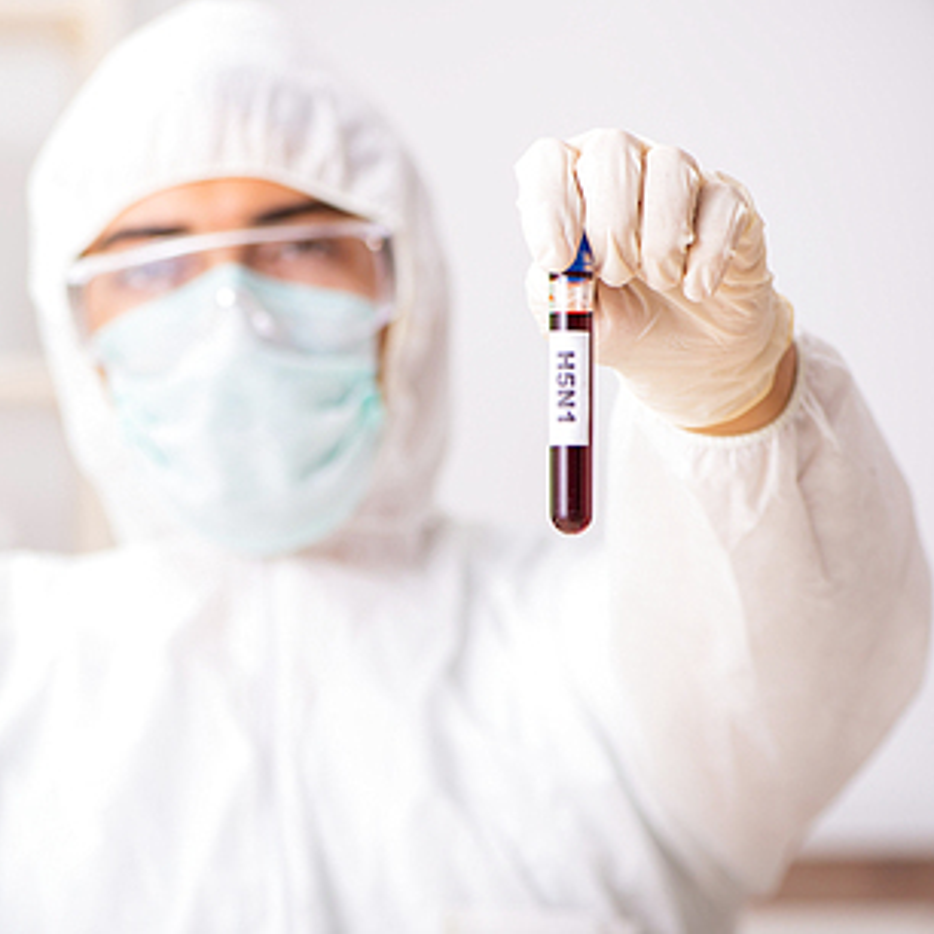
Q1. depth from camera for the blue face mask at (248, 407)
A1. 903 millimeters

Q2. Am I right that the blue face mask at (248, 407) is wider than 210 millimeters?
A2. no

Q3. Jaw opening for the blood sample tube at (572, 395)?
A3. 13 millimeters

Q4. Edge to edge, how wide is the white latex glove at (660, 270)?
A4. 85 millimeters

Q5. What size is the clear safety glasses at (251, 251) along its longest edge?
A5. 166 millimeters

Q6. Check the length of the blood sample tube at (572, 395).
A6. 97 millimeters

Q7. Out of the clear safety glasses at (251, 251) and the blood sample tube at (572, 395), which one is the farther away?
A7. the clear safety glasses

